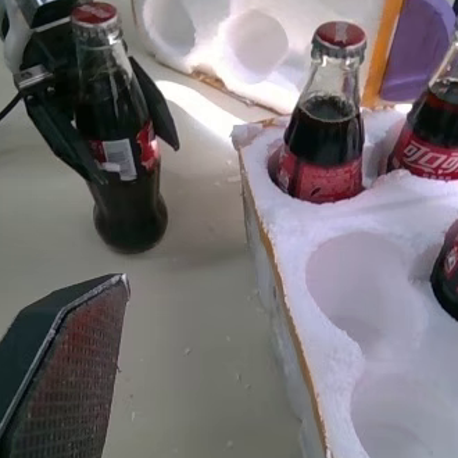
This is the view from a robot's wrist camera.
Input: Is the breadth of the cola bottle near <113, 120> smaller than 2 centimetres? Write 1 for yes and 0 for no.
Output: 0
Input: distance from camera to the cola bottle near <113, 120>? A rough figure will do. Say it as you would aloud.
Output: thirty-three centimetres
